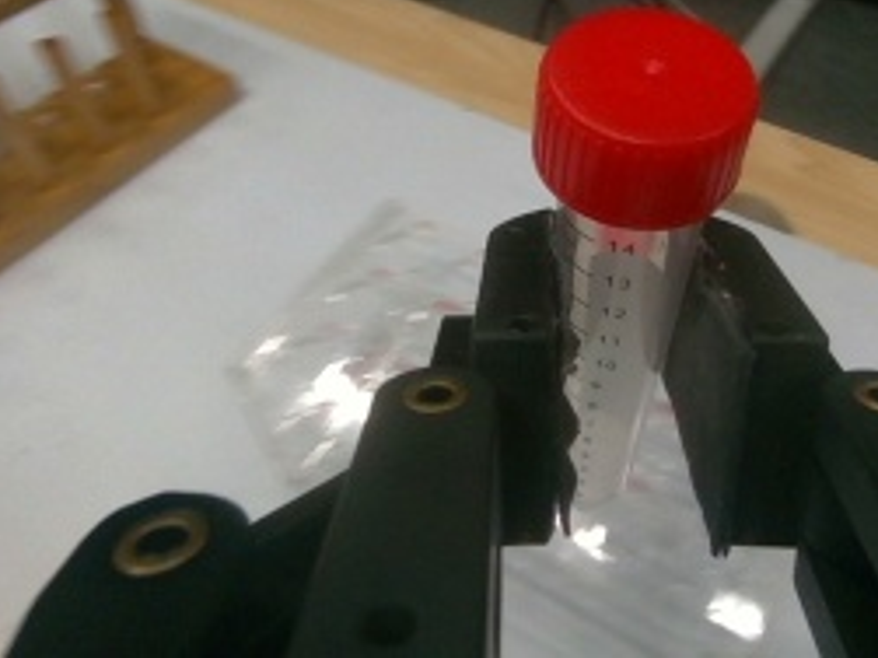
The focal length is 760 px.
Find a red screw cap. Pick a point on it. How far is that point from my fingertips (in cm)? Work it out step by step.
Where the fingertips would meet: at (601, 281), depth ≈ 11.2 cm
Red screw cap: at (648, 85), depth ≈ 6.2 cm
Forward = object depth - fingertip depth = 6.2 - 11.2 = -5.0 cm
Right of the fingertips ≈ 0.0 cm
Down from the fingertips ≈ -1.9 cm
Total distance = √(forward² + right² + down²) = √((-5.0)² + 0.0² + (-1.9)²) = 5.3 cm
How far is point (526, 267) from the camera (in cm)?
8.9
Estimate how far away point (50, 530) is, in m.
0.250
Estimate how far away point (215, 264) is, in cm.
32.8
